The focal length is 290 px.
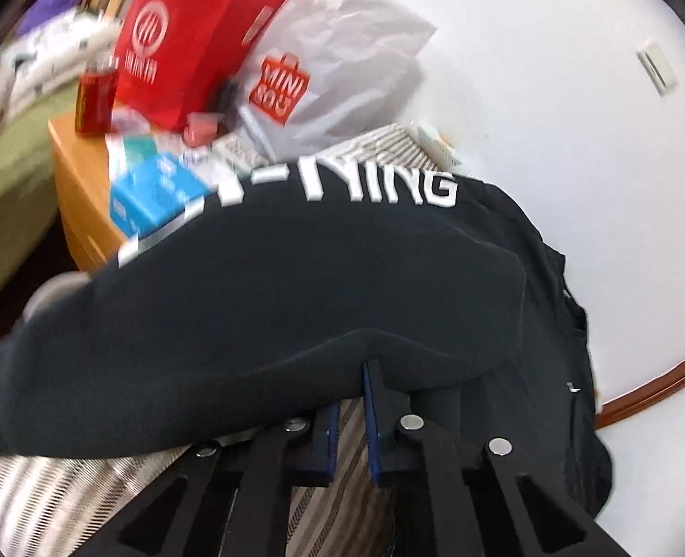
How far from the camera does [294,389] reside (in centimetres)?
9.2

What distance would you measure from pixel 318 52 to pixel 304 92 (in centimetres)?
6.1

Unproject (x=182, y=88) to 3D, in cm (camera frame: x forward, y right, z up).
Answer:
(28.8, -22.1, 26.5)

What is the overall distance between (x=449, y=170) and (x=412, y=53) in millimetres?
191

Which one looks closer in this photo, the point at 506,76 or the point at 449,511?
the point at 449,511

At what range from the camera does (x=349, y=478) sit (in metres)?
0.105

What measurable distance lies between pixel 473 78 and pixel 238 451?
51.2cm

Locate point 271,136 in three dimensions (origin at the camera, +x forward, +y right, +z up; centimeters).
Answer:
(37.6, -10.4, 20.9)

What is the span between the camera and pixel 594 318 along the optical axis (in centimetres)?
44.2

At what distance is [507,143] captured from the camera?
37.5cm

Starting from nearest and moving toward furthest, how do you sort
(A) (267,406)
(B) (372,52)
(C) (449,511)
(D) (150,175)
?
(C) (449,511) < (A) (267,406) < (D) (150,175) < (B) (372,52)

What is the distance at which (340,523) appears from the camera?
9.0 centimetres

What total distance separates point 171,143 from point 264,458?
1.406 feet

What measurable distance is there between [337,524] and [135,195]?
295 millimetres

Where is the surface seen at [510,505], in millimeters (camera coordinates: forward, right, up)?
(41, 37, -50)

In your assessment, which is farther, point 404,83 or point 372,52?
point 404,83

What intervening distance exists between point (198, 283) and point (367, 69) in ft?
1.192

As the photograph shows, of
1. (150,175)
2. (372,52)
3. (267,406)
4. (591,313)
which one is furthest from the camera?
(591,313)

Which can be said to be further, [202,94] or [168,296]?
[202,94]

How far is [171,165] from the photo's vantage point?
25.5 cm

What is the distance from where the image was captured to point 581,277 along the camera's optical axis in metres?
0.422

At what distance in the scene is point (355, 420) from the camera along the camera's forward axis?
124 mm

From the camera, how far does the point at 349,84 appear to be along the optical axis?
330 mm
